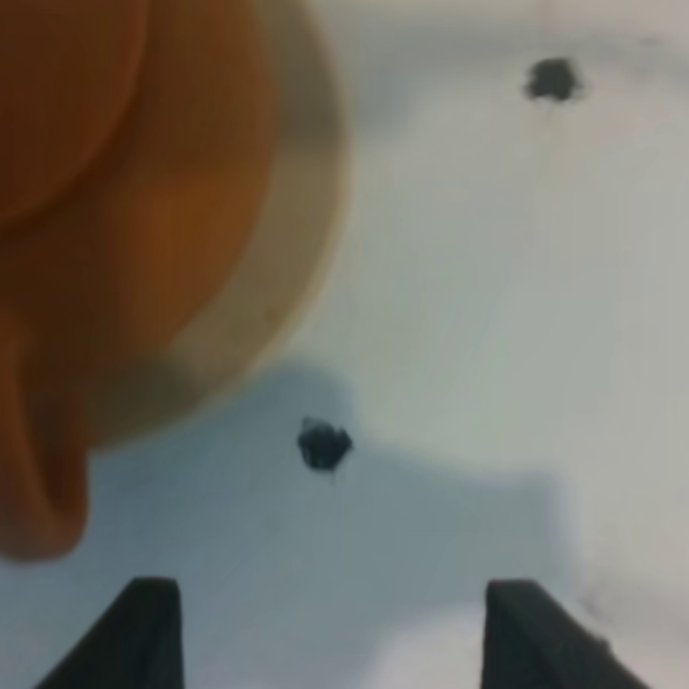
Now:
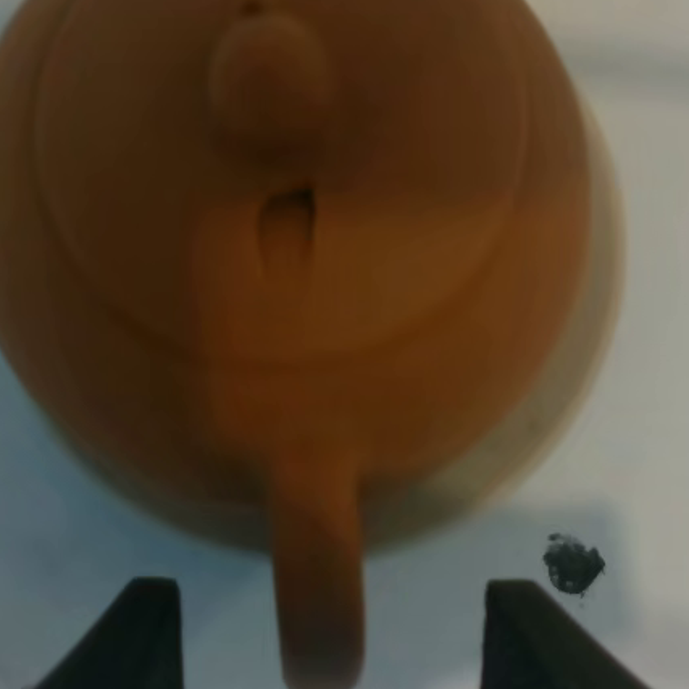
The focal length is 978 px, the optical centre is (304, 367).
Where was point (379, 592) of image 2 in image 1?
[142, 480]
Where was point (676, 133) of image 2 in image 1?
[416, 30]
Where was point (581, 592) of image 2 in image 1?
[331, 468]
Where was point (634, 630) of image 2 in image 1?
[380, 501]
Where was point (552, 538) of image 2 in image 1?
[304, 421]
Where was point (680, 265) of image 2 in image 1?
[420, 158]
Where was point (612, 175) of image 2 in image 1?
[355, 73]
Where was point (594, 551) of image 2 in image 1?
[342, 430]
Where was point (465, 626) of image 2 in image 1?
[223, 507]
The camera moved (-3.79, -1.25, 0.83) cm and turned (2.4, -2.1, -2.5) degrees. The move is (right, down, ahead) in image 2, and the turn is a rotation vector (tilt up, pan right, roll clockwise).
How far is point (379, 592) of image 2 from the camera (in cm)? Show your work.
In image 1: (142, 480)
Lens distortion: small
Corrected for the turn = (142, 480) rotated by (-2.4, 2.1, 2.5) degrees = (172, 515)
Parallax in x = 172 - 379 = -207 px
Pixels from centre = 172 - 304 = -132 px
Depth = (focal length * move right - pixels from centre * move ahead) / parallax = (978 * (-3.79) - (-132) * 0.83) / (-207) = (-3706.62 - (-109.56)) / (-207) = -3597.06 / (-207) = 17.4 cm
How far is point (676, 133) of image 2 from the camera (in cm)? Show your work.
In image 1: (416, 30)
Lens distortion: small
Corrected for the turn = (416, 30) rotated by (-2.4, 2.1, 2.5) degrees = (464, 80)
Parallax in x = 464 - 676 = -212 px
Pixels from centre = 464 - 304 = 160 px
Depth = (focal length * move right - pixels from centre * move ahead) / parallax = (978 * (-3.79) - 160 * 0.83) / (-212) = (-3706.62 - 132.8) / (-212) = -3839.42 / (-212) = 18.1 cm
